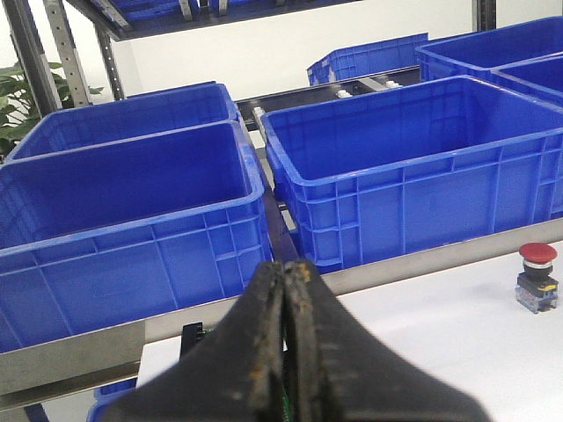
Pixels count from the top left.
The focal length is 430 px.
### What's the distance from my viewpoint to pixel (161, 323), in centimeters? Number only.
58

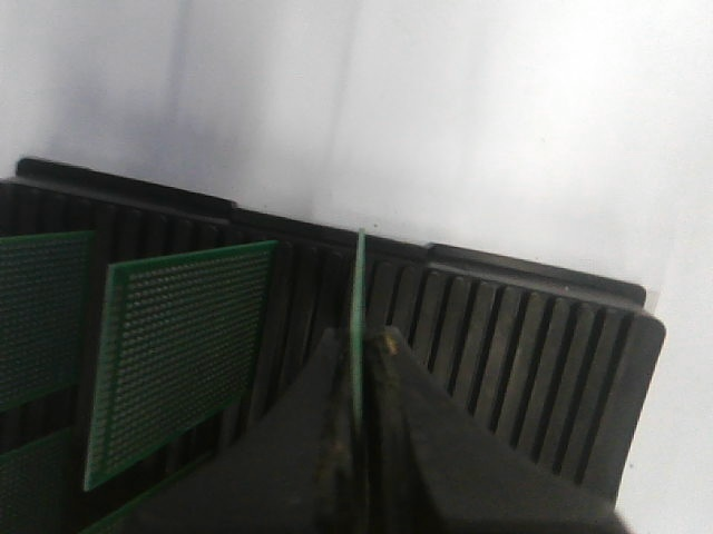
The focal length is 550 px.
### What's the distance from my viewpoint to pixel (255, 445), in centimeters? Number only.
7

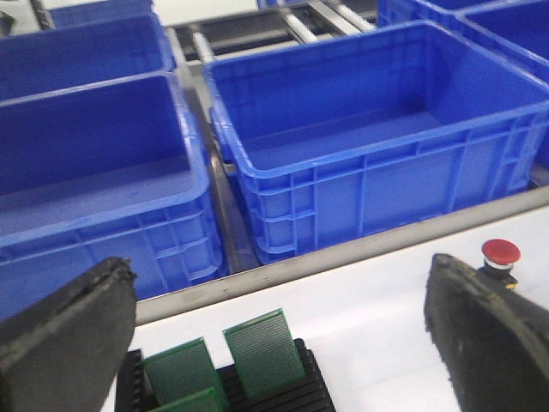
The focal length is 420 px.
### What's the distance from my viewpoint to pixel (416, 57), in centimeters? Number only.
78

